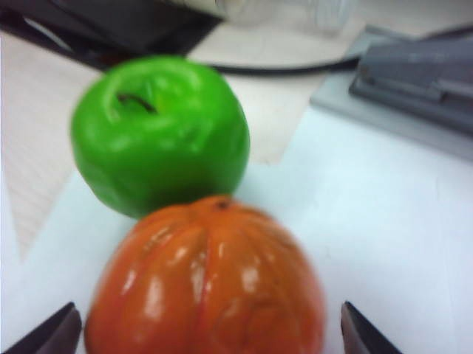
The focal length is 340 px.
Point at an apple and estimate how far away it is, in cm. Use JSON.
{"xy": [160, 133], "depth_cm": 13.3}
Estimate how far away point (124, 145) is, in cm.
13.3
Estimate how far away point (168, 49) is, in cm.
26.5
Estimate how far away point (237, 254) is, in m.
0.093
